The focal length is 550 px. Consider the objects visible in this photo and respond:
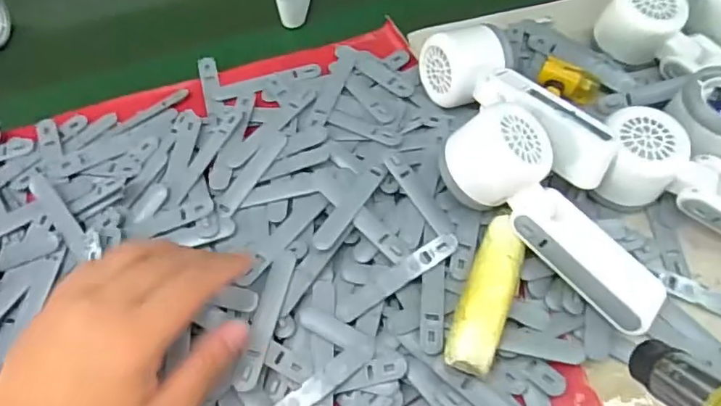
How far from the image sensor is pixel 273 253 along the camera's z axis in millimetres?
380

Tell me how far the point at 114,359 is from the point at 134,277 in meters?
0.048

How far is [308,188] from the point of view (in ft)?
1.343

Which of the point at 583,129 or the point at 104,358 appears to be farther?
the point at 583,129

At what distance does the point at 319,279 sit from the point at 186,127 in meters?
0.174

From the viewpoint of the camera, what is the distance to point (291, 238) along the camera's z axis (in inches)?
15.32

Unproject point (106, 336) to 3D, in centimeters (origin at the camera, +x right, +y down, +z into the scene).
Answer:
(-12.6, 6.6, 27.2)

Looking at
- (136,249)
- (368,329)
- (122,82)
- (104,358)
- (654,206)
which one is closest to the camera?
(104,358)

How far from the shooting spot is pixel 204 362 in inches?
11.88

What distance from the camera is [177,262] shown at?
0.317 meters

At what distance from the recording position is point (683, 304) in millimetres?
364

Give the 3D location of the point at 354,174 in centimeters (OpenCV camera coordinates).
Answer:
(-0.5, -2.2, 41.3)

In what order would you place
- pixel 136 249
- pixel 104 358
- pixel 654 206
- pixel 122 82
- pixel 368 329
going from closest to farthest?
1. pixel 104 358
2. pixel 136 249
3. pixel 368 329
4. pixel 654 206
5. pixel 122 82

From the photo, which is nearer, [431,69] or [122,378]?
[122,378]

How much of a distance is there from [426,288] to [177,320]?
0.161m

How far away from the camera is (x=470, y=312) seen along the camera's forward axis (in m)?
0.334

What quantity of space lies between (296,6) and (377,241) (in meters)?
0.268

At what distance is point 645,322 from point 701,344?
5.5cm

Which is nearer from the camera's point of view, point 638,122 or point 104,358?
point 104,358

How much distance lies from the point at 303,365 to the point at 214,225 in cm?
11.8

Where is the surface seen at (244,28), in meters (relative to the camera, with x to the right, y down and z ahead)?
(-0.127, -0.190, 0.597)

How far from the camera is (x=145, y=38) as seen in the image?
578 millimetres

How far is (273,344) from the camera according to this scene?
0.351 metres
